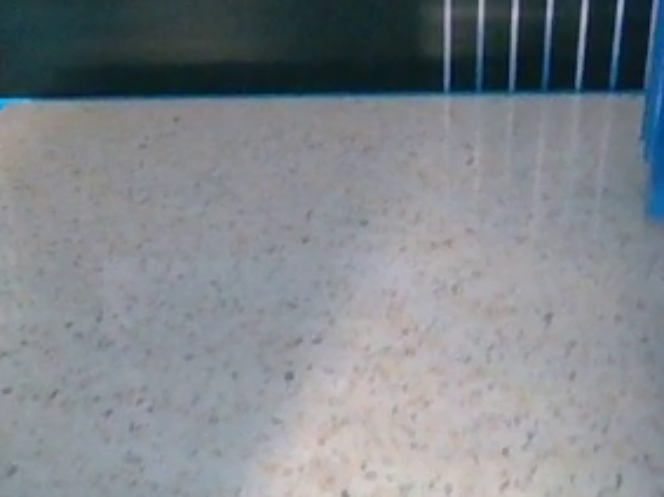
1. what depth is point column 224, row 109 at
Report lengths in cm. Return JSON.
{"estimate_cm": 51.8}
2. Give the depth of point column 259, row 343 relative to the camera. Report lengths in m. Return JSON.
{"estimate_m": 0.328}
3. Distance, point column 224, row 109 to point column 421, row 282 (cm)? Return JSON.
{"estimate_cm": 21.0}
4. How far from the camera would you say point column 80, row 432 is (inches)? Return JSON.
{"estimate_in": 11.5}
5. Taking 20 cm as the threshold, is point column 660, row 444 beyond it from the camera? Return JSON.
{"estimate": true}
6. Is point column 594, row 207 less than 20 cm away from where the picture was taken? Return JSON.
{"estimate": false}
